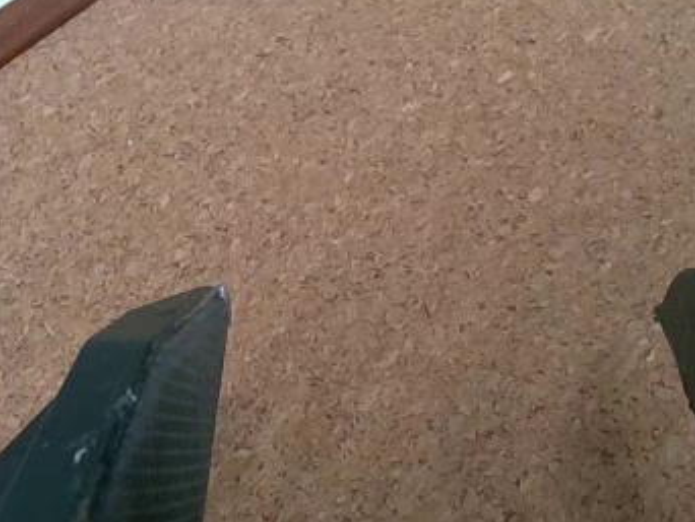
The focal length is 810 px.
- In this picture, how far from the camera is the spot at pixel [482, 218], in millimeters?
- Looks like 159 mm.
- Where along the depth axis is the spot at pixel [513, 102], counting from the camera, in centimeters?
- Roughly 17.8 cm.
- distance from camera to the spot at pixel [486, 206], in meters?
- That's 0.161 m.
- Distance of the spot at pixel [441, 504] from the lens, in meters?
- Roughly 0.127 m.
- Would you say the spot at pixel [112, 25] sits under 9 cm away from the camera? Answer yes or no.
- no
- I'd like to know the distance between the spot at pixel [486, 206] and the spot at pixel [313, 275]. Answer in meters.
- Around 0.038 m.
